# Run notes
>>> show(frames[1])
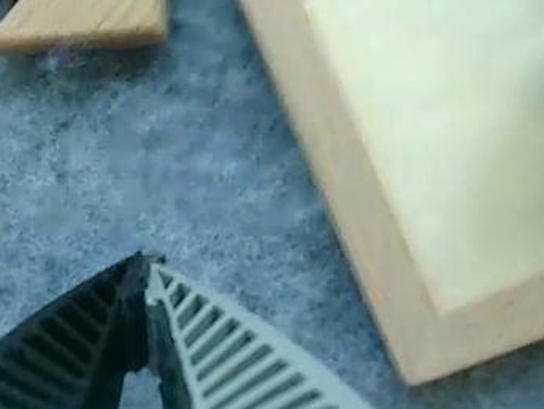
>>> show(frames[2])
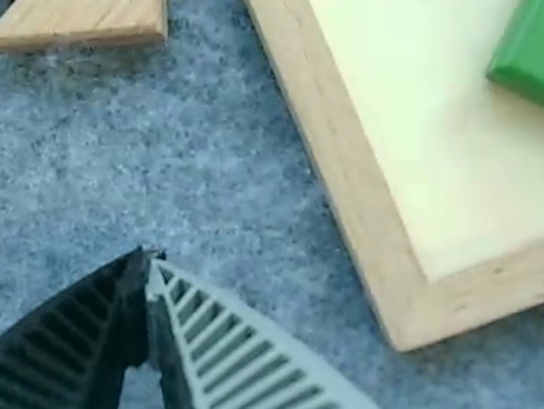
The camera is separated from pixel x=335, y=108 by 12.4 cm.
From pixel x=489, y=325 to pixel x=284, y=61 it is 5.9 cm.
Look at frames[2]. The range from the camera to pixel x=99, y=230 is 13.2 cm.
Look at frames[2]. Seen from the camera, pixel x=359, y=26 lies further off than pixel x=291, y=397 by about 3.9 cm.
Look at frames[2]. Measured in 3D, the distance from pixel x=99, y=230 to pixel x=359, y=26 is 6.1 cm.
